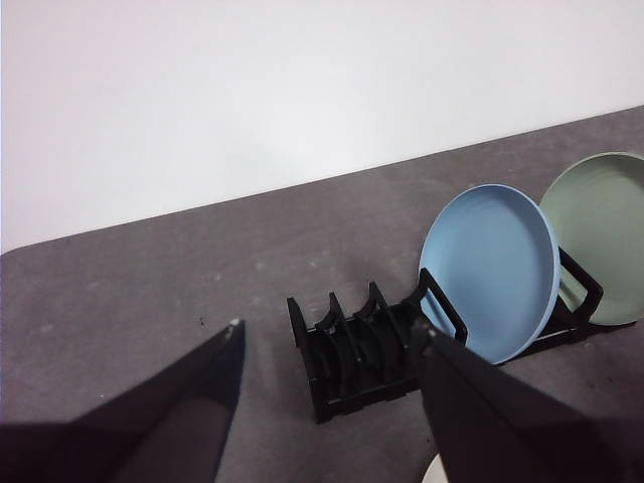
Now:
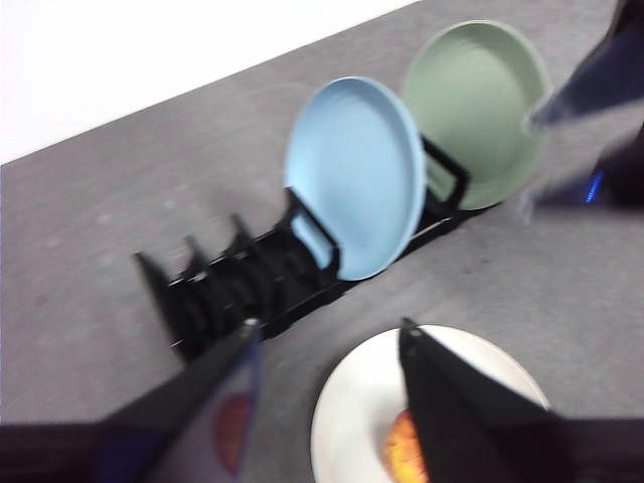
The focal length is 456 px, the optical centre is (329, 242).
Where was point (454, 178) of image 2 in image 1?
[584, 291]
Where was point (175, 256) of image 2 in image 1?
[313, 308]
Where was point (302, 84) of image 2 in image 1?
[441, 182]
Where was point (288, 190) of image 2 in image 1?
[423, 271]
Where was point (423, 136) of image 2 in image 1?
[559, 246]
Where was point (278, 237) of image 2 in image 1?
[404, 312]
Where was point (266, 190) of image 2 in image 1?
[397, 268]
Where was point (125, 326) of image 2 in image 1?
[263, 359]
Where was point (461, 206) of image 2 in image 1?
[590, 320]
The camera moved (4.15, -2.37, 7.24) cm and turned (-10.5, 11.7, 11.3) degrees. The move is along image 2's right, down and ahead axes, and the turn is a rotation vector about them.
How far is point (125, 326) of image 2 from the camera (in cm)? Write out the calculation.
Same point in image 1: (263, 359)
Lens distortion: small
With the camera's turn undone = (263, 359) rotated by (10.5, -11.7, -11.3) degrees = (185, 297)
Parallax in x = 185 - 125 = 60 px
Pixels from centre = 185 - 329 = -144 px
Depth = (focal length · move right - pixels from centre · move ahead) / parallax = (456 · 4.15 - (-144) · 7.24) / 60 = (1892.4 - (-1042.56)) / 60 = 2934.96 / 60 = 48.9 cm
